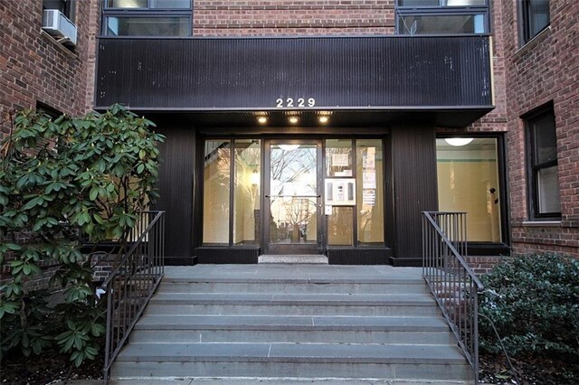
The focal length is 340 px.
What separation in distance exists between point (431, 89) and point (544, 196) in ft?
8.24

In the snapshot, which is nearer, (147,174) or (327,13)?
(147,174)

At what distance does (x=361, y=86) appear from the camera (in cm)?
520

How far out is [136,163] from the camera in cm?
360

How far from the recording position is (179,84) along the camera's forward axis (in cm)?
526

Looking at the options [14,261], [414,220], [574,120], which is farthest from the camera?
[414,220]

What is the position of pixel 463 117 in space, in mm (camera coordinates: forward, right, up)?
(5590, 2831, 1213)

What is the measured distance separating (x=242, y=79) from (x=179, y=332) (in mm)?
3606

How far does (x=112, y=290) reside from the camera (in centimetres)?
355

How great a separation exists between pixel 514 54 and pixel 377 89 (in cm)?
264

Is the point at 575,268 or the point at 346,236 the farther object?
the point at 346,236

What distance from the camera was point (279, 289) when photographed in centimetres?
449

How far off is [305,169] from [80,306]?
4031mm

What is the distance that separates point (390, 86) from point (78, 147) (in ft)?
13.8

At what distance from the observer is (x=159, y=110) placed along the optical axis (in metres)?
5.23

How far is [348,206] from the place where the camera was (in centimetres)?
621

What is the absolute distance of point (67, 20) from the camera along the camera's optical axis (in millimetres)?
5383

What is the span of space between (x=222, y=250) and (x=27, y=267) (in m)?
3.12

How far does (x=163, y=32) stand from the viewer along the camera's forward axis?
621 cm

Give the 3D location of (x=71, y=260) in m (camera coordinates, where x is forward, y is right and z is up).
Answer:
(3.32, -2.10, -0.66)

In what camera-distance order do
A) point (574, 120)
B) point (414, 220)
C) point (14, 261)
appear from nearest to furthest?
1. point (14, 261)
2. point (574, 120)
3. point (414, 220)

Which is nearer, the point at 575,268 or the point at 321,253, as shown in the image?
the point at 575,268

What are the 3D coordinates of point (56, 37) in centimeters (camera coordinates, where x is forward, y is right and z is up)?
(529, -358, 239)
